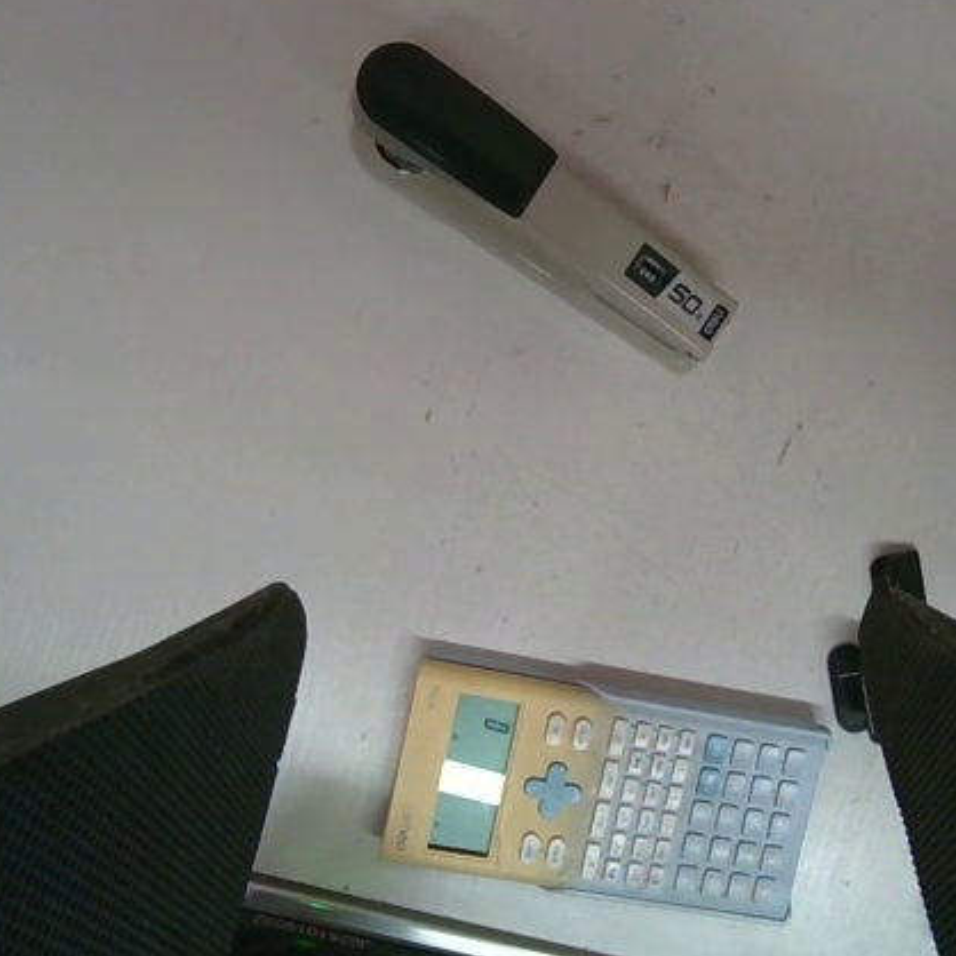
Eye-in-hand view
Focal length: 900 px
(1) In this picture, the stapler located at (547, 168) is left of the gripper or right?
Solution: Left.
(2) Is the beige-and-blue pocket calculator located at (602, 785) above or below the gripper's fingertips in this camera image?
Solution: Below.
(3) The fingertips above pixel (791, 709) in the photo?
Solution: Yes.
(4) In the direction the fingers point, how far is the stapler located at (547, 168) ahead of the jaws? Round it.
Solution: 18 cm.
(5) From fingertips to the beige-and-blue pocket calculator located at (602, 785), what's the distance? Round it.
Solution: 21 cm.
